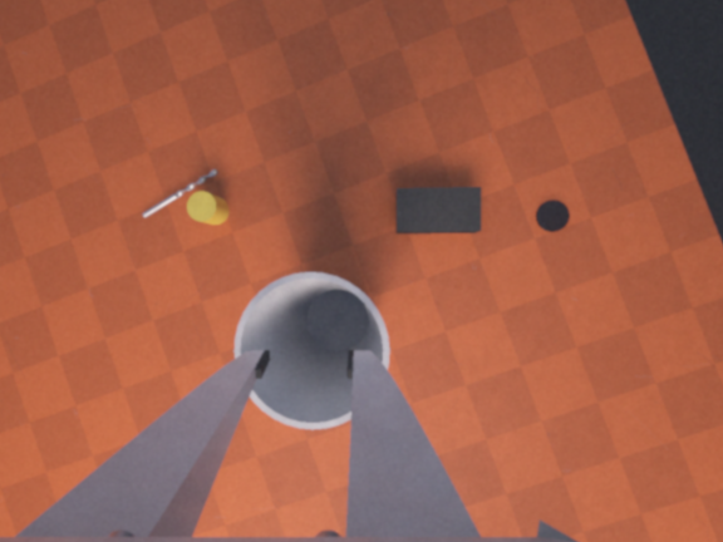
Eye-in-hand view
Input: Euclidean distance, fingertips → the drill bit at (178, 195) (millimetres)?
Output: 192 millimetres
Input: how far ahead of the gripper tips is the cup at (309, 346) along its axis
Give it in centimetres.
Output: 9.0 centimetres
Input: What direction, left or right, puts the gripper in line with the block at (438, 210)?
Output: right
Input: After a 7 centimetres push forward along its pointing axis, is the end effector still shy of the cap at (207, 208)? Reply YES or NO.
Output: YES
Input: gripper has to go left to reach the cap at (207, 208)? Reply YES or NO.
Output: YES
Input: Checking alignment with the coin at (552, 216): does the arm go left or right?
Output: right
